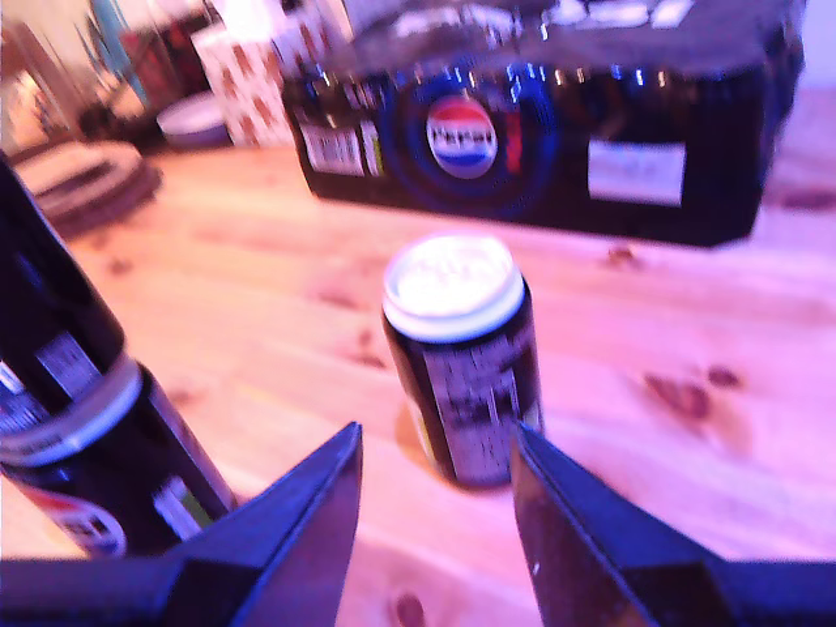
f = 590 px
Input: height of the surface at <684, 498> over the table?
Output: 0 mm
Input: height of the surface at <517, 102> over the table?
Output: 98 mm
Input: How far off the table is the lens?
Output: 251 mm
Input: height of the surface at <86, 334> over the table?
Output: 136 mm
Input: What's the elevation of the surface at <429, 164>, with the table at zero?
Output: 49 mm
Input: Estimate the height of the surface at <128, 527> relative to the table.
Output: 57 mm
